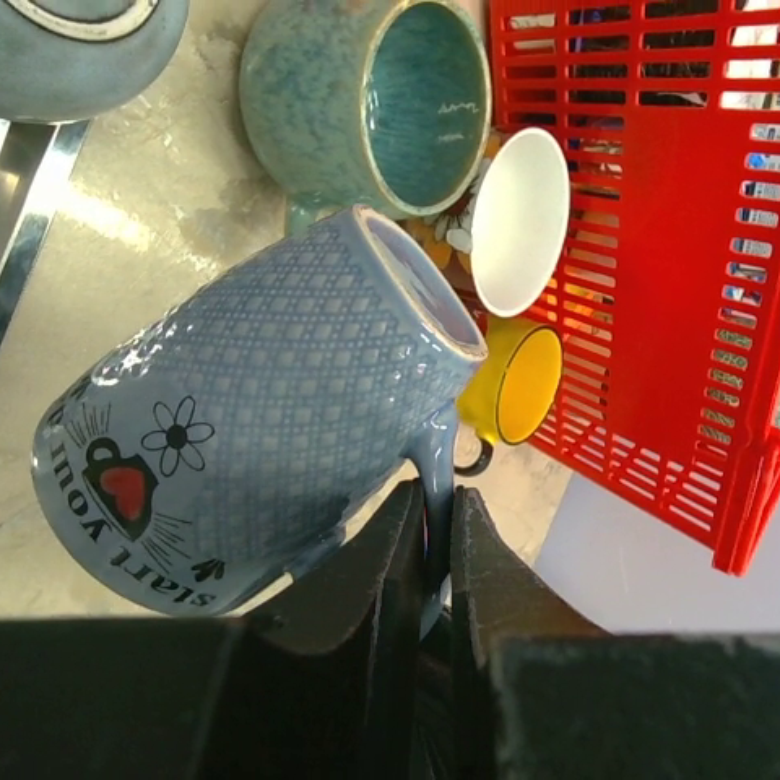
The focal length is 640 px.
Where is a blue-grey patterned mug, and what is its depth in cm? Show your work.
Location: (205, 463)
Endpoints: (107, 585), (475, 326)
Span in pixels = sqrt((475 - 107)**2 + (585 - 326)**2) = 450 px
Physical span ~ 9.3 cm
Distance = focal length * physical span / span in pixels = 640 * 9.3 / 450 = 13.2 cm
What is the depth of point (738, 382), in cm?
42.4
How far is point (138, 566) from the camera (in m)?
0.13
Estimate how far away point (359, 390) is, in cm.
12.4
